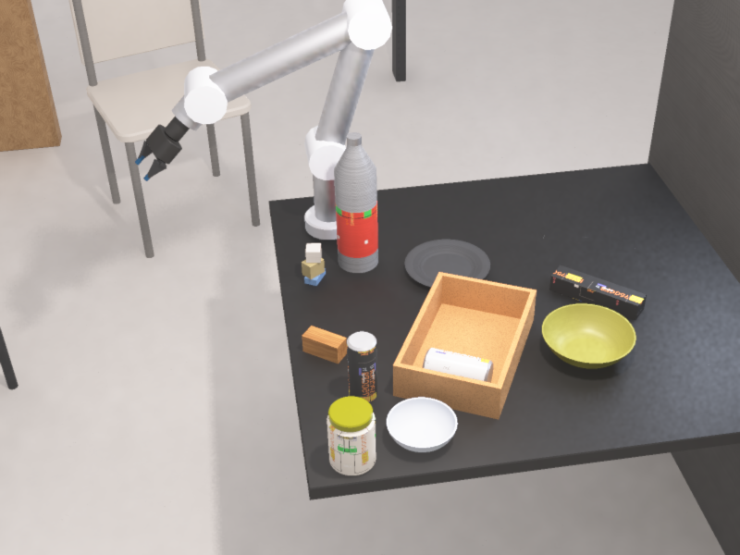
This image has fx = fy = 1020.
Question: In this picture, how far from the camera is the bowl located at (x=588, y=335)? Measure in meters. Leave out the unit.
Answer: 2.0

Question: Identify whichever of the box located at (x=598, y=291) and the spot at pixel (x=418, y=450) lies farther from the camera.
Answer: box located at (x=598, y=291)

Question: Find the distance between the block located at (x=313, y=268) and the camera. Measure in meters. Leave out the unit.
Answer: 2.1

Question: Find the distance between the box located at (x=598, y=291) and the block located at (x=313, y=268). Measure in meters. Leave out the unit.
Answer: 0.6

